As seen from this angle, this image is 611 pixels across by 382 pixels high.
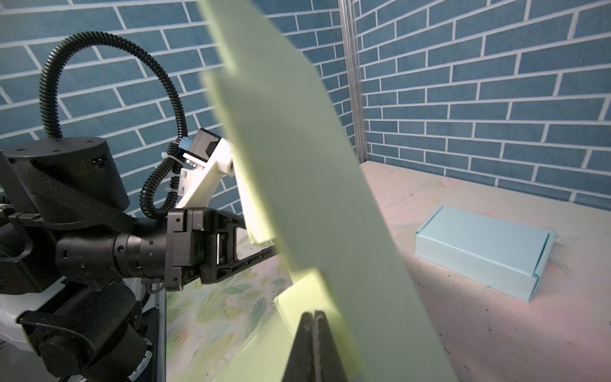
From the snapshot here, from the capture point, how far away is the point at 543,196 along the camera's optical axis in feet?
1.549

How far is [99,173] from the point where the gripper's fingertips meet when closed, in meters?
0.211

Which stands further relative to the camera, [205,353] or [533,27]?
[533,27]

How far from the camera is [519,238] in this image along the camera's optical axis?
1.043ft

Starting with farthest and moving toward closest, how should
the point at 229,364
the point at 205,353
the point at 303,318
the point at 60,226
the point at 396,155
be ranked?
the point at 396,155
the point at 205,353
the point at 229,364
the point at 60,226
the point at 303,318

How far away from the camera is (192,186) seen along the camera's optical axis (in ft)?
0.717

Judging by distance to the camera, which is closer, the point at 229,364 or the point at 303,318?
the point at 303,318

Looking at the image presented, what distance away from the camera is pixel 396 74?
25.24 inches

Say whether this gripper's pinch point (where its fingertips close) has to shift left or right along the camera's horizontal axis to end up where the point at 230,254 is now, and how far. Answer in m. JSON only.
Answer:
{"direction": "left", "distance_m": 0.082}

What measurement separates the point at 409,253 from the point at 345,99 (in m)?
0.582

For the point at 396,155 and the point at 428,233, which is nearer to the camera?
the point at 428,233

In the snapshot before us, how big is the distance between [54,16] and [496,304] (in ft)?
2.727

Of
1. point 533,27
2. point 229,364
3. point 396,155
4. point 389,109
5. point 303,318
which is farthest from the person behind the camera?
point 396,155

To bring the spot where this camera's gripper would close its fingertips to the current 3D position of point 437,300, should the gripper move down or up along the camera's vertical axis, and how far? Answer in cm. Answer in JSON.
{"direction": "down", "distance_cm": 8.5}

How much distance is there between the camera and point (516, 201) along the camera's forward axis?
0.451 m

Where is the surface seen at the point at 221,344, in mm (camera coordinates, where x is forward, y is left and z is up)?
(327, 135, -206)

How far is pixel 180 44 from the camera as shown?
0.489 m

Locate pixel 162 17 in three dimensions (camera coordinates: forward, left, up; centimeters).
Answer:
(46.0, 31.6, 36.5)

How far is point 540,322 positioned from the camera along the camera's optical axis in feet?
0.852

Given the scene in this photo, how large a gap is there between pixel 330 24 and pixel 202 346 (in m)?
0.835

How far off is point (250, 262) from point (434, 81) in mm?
620

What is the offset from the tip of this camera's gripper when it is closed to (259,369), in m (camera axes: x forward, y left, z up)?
(0.190, 0.067, -0.159)

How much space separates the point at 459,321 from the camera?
0.923ft

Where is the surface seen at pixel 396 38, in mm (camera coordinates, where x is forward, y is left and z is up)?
(599, -237, 421)

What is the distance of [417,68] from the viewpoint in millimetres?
585

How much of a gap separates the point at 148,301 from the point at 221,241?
0.366 metres

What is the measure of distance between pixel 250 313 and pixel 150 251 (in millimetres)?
216
